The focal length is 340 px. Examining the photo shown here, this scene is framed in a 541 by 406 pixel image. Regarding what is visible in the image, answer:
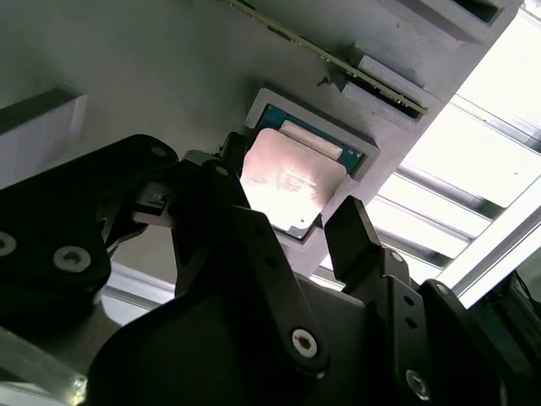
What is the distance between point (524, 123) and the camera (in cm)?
15.4

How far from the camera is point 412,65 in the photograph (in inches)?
5.34

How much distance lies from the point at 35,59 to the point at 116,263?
121 mm

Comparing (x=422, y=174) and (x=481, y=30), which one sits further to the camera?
(x=422, y=174)

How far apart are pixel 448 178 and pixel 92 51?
6.92 inches

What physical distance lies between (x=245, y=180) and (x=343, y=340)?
88 mm

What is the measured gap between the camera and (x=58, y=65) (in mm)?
142

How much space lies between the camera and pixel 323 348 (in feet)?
0.218

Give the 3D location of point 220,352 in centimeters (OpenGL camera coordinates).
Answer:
(-0.9, -2.9, -6.4)

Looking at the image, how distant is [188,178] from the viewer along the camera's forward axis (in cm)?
11.5

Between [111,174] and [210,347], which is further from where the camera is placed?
[111,174]

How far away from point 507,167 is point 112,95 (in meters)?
0.191

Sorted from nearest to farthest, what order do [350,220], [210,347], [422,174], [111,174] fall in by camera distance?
1. [210,347]
2. [111,174]
3. [350,220]
4. [422,174]

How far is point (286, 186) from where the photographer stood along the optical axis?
0.151 meters

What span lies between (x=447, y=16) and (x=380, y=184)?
7.8 cm

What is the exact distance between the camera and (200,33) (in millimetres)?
133

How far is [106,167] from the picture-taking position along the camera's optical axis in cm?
9.2

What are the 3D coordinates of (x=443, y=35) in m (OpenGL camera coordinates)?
(0.068, 0.064, -0.129)

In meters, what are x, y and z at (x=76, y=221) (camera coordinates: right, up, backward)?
(-0.042, -0.005, -0.073)

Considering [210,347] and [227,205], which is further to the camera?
[227,205]

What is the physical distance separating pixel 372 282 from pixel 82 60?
0.145 metres

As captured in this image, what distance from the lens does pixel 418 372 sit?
0.071m

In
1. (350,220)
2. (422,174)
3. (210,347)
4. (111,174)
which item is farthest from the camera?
(422,174)
